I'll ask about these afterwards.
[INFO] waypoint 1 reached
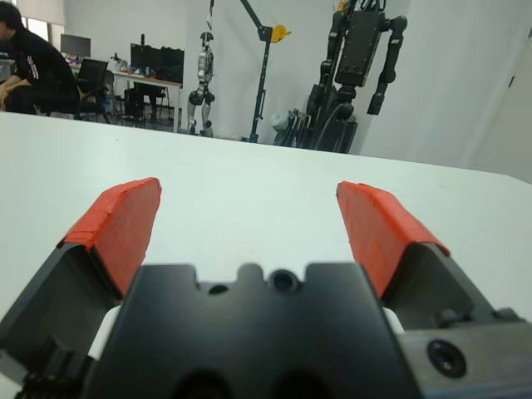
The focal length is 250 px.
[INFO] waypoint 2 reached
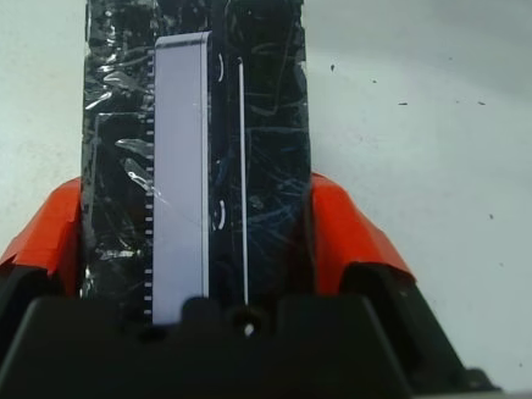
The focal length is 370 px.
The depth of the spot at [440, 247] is 0.14 m.
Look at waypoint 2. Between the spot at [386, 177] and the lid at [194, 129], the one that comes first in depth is the lid at [194, 129].
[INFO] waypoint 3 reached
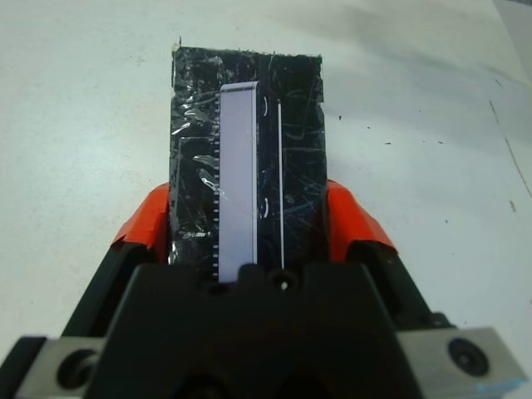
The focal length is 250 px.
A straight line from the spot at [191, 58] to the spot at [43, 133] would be 0.07 m long.
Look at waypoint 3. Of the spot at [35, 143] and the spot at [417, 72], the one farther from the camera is the spot at [417, 72].
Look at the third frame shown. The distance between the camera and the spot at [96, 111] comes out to 0.11 m.
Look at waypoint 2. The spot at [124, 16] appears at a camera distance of 0.10 m.
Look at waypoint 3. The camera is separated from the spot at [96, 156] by 0.10 m.
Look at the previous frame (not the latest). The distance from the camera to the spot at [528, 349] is 0.14 m.
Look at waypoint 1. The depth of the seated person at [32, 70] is 1.72 m.
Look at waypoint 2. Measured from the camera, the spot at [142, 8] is 0.11 m away.
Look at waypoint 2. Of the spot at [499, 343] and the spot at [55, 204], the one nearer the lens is the spot at [55, 204].
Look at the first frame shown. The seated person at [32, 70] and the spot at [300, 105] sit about 2.63 m from each other.
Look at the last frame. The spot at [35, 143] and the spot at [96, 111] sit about 0.03 m from each other.
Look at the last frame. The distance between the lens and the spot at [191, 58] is 0.10 m.
